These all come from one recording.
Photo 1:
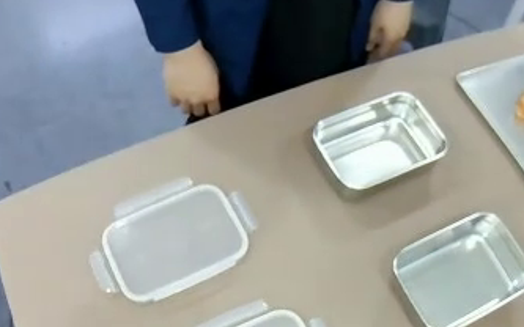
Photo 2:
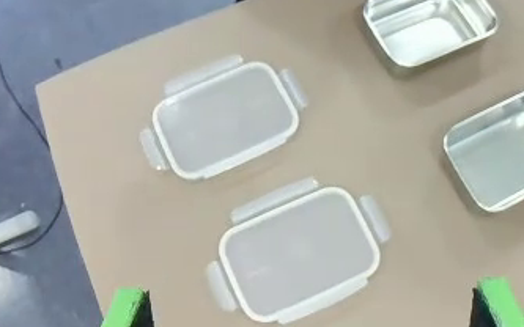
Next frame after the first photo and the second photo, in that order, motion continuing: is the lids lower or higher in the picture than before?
Higher

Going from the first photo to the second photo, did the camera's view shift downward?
Yes

